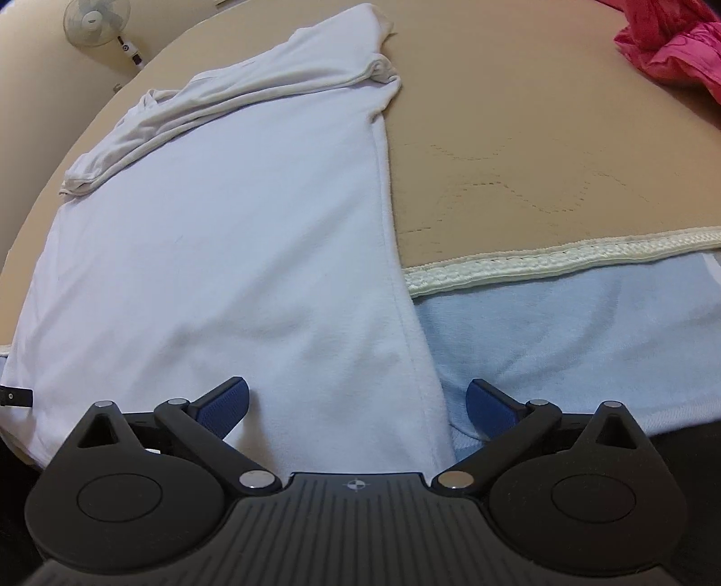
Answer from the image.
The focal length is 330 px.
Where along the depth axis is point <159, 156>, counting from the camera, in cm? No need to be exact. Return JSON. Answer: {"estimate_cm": 29}
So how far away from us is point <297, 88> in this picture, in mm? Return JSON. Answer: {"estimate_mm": 262}
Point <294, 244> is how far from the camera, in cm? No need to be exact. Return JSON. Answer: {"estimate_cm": 18}
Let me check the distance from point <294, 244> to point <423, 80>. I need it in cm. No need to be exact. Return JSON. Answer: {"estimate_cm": 19}
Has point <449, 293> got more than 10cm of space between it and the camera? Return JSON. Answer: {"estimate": true}
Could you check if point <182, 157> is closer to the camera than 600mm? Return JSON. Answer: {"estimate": true}
